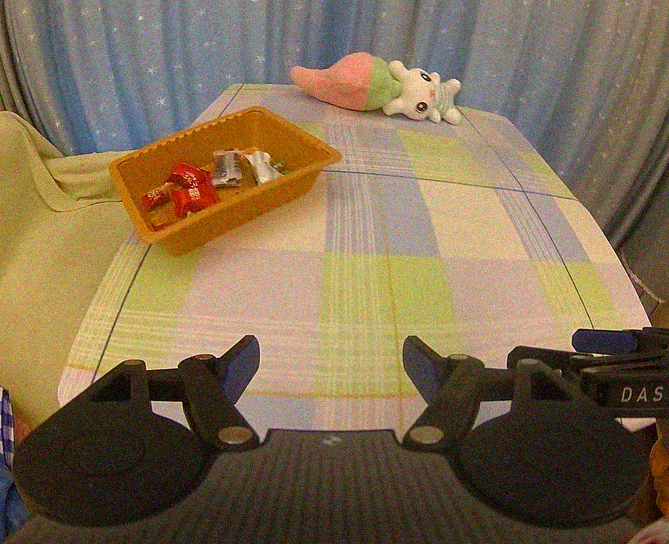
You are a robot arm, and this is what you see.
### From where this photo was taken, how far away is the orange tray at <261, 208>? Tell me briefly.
Estimated at 405 mm.

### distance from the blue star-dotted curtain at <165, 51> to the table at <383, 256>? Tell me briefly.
Estimated: 872 mm.

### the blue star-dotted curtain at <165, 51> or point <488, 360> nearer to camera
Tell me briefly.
Point <488, 360> is closer to the camera.

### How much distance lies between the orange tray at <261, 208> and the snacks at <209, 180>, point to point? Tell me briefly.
Around 110 mm.

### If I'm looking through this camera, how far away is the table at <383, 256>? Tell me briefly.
I'd estimate 390 mm.

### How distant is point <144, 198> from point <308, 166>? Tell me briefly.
Roughly 239 mm in a straight line.

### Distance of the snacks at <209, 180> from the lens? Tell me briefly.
It's about 440 mm away.

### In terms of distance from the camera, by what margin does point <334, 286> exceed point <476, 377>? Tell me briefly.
272 mm more distance.

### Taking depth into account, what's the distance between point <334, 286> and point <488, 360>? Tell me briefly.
Estimated: 185 mm.

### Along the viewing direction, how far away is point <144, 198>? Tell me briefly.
400 mm.

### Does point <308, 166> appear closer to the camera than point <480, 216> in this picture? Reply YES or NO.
YES.

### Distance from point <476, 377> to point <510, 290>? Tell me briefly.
I get 341 mm.

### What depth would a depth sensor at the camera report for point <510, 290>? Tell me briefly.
Estimated at 371 mm.

